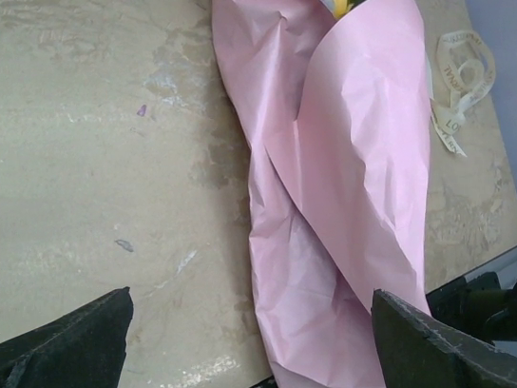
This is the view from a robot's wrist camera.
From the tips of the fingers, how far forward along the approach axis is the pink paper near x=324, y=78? 20.7 cm
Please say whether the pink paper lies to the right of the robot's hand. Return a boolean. True
